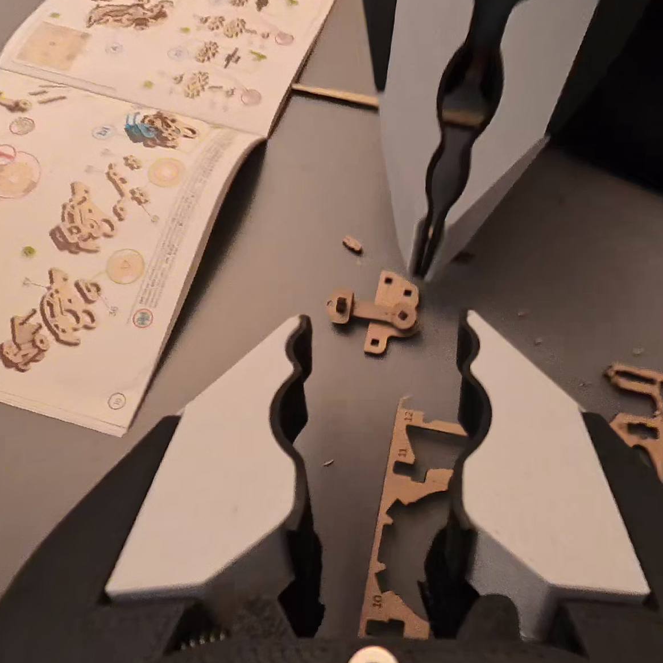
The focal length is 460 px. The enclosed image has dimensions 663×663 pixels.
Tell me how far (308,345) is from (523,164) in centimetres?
10.0

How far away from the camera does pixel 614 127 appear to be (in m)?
0.205

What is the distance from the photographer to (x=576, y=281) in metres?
0.193

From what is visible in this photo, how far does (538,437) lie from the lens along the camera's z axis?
81 mm

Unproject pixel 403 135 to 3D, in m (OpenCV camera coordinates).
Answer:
(0.026, -0.067, 0.160)

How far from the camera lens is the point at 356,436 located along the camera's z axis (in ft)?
0.568

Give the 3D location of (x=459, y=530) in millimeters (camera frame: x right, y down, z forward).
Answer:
(20, 31, 68)

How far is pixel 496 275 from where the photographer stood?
0.648 ft

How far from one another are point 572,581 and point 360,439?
11.8cm

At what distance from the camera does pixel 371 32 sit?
15.6cm

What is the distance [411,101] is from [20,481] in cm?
19.1

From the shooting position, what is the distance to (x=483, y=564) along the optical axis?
0.065 metres

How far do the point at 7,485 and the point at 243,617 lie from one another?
156 mm

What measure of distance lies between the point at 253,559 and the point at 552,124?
157 mm

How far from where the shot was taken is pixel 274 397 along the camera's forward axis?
9.9 centimetres

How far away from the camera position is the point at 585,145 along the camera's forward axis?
215 millimetres

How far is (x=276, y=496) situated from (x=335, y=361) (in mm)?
112

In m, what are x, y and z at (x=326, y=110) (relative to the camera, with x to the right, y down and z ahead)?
(0.000, -0.111, 0.241)
